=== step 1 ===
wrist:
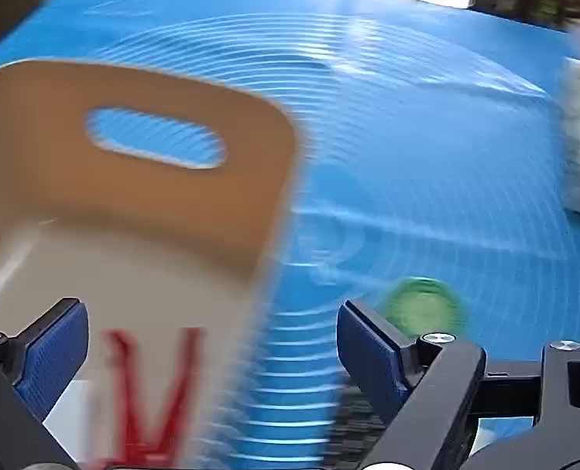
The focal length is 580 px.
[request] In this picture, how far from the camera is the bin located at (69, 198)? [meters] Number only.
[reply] 0.359
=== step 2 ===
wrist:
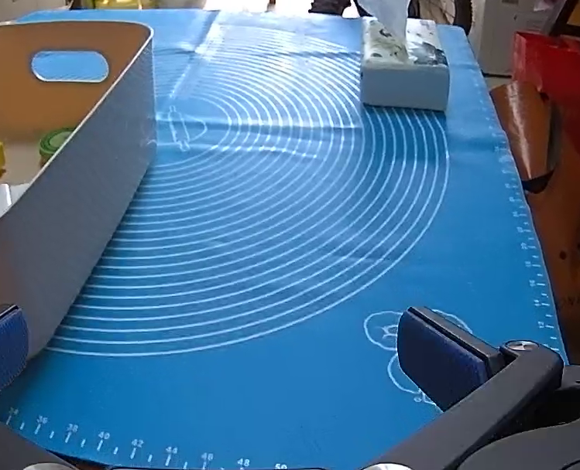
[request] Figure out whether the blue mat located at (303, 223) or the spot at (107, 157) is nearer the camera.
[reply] spot at (107, 157)
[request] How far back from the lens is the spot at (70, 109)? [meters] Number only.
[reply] 0.507
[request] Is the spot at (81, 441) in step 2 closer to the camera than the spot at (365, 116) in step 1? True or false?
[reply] true
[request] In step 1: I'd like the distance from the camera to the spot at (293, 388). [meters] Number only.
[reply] 0.303
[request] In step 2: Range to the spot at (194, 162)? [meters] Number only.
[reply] 0.499
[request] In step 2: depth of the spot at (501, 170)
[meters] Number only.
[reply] 0.494
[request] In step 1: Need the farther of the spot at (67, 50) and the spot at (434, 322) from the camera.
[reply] spot at (67, 50)
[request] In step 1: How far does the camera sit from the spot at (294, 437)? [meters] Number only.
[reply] 0.285
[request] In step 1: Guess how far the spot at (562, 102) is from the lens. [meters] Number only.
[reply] 0.465
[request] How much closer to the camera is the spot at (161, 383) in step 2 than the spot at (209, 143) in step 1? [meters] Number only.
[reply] 0.099
